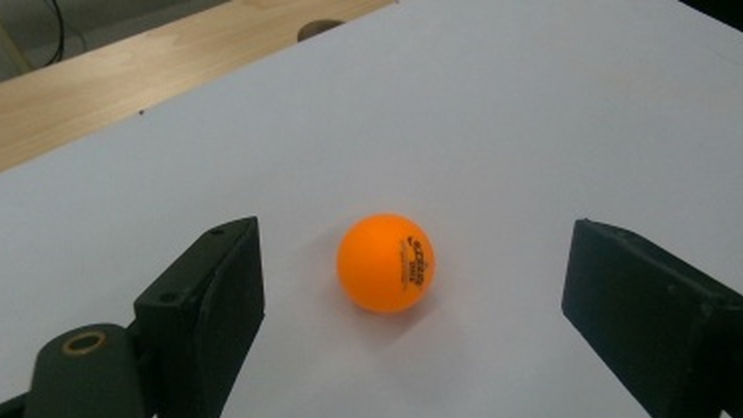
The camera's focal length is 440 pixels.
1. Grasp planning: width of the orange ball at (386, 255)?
About 3.8 cm, judging by the image.
